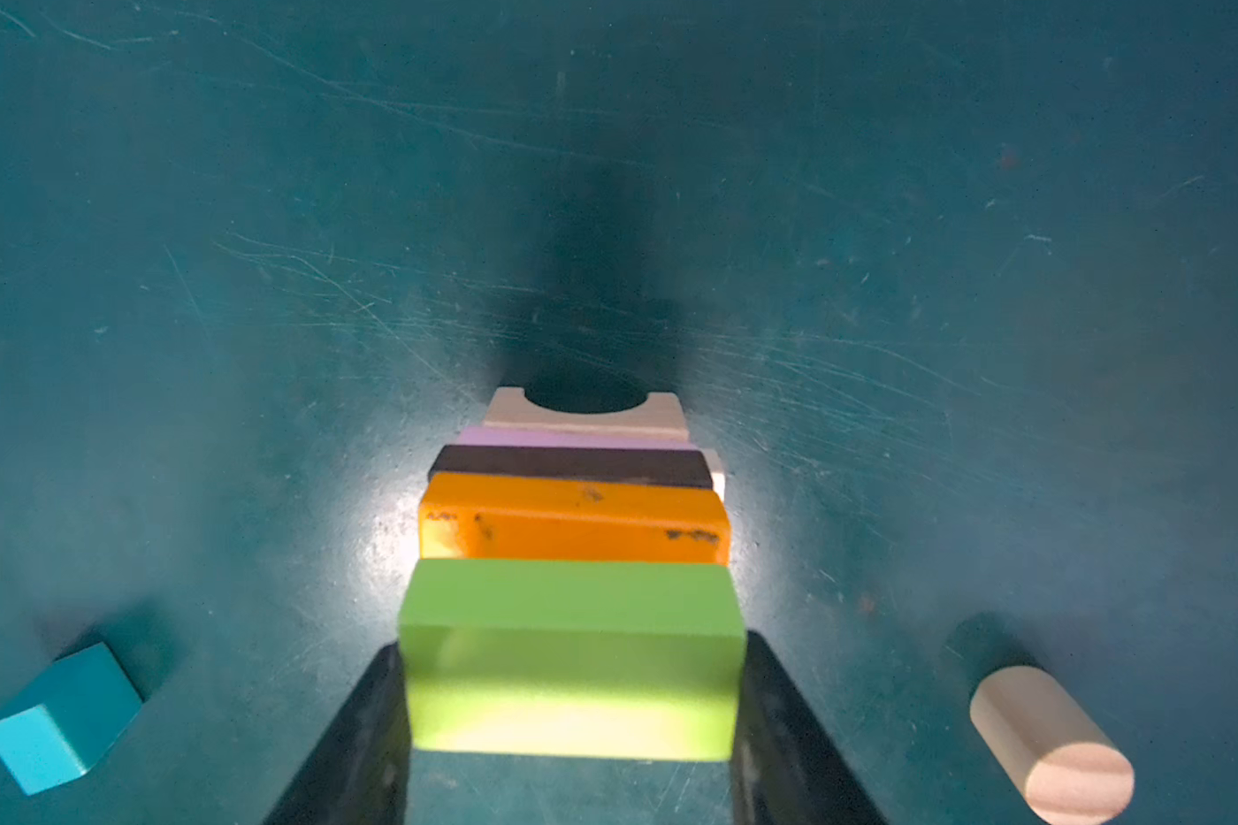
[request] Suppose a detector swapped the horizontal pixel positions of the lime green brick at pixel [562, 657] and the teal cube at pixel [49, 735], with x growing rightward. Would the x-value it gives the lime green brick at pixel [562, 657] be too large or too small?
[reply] too small
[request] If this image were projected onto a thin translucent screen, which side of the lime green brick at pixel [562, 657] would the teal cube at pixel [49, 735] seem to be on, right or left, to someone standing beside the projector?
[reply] left
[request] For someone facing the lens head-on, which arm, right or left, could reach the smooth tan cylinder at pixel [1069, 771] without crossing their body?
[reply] left
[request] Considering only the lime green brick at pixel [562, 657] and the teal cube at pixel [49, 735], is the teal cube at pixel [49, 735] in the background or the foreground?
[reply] the background
